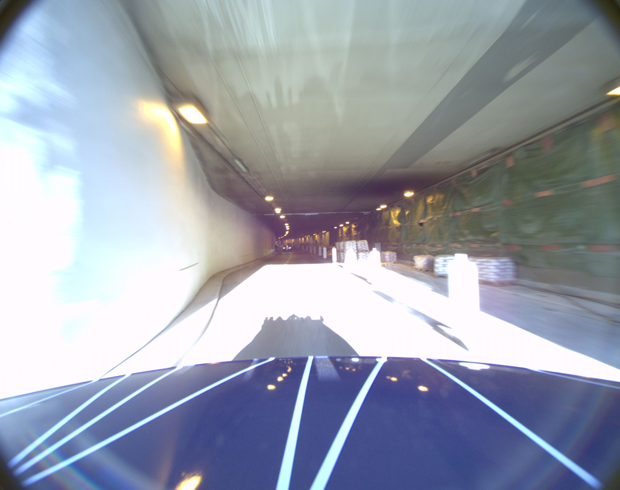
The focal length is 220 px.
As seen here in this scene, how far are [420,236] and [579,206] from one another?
730cm

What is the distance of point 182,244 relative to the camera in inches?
208

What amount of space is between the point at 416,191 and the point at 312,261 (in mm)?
11010

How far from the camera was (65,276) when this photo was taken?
208 cm

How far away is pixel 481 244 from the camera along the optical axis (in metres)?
8.35

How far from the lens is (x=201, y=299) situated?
660 cm

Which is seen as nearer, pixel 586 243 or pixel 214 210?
pixel 586 243

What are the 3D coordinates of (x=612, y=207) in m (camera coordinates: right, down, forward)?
(6.43, -0.86, 4.64)

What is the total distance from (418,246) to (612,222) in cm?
845

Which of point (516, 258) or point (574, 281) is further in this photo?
point (516, 258)

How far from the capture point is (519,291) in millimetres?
6653

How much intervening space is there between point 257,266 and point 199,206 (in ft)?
32.3

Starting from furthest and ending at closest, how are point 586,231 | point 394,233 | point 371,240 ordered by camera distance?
point 371,240 > point 394,233 > point 586,231

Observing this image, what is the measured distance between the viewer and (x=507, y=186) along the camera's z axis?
7.13m

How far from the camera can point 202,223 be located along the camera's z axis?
8.34 m

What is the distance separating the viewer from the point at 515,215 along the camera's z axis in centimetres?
686

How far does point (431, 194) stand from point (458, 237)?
3.13 meters

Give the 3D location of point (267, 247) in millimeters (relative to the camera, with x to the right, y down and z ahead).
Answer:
(-6156, -62, 30820)

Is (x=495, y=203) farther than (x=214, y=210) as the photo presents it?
No

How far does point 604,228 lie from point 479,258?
12.4 feet

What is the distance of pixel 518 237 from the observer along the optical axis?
678 centimetres

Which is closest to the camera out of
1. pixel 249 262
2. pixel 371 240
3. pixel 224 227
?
pixel 224 227

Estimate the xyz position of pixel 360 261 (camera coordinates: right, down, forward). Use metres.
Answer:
(3.65, 1.00, 15.99)
